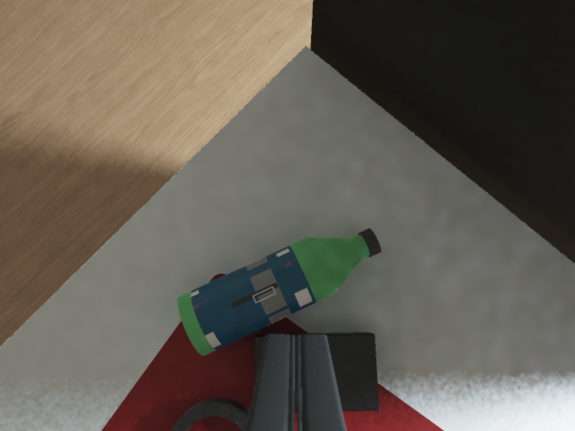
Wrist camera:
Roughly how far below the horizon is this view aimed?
78°

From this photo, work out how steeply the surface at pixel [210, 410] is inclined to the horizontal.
0°

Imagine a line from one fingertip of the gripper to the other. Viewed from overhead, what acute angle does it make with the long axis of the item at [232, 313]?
25°

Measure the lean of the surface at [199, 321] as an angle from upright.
87°

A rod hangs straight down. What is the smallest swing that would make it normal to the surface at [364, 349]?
0°

